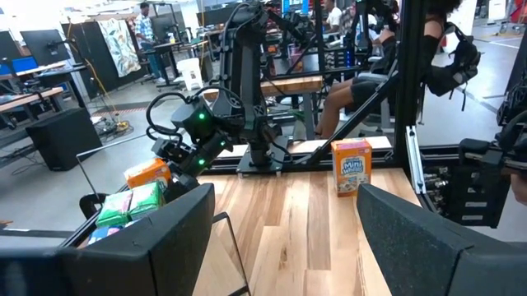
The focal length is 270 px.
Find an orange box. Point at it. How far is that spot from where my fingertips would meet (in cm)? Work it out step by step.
Where the fingertips would meet: pixel (289, 196), depth ≈ 11.0 cm
Orange box: pixel (350, 149), depth ≈ 55.1 cm
Forward = object depth − fingertip depth = 55.1 − 11.0 = 44.1 cm
Right of the fingertips ≈ 16.6 cm
Down from the fingertips ≈ -2.1 cm
Total distance = √(forward² + right² + down²) = √(44.1² + 16.6² + (-2.1)²) = 47.2 cm
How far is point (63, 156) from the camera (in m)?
3.118
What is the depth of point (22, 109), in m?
3.465
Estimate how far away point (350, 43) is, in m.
2.099
